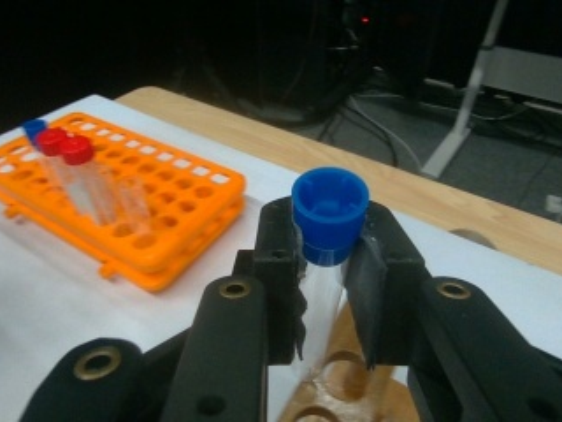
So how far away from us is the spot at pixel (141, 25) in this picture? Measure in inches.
55.7in

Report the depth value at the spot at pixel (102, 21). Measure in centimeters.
125.5cm

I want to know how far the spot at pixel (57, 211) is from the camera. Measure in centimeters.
30.9cm

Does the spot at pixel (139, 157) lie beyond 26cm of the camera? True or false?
true

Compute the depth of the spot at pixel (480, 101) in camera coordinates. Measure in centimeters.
183.5cm

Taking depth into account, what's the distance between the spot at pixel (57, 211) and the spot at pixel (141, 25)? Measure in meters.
1.346m

